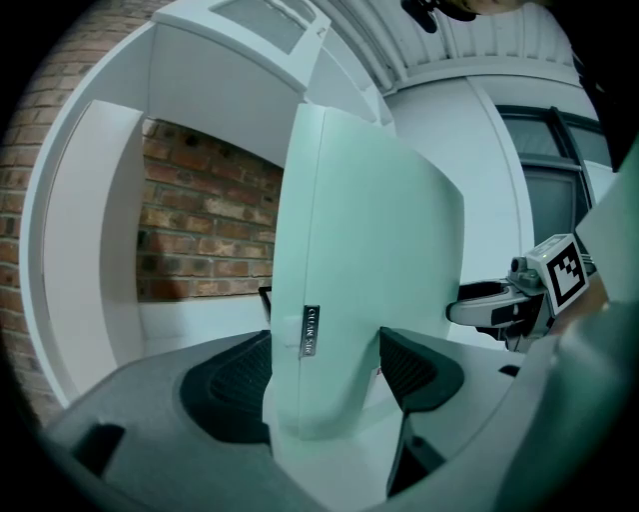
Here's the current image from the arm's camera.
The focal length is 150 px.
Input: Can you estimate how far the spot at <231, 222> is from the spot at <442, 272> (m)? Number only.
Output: 0.498
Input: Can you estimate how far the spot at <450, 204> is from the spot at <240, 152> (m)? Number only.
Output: 0.560
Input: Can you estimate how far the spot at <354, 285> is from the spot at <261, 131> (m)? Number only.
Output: 0.416
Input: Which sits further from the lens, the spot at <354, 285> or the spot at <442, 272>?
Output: spot at <442, 272>
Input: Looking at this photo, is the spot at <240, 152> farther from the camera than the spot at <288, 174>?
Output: yes
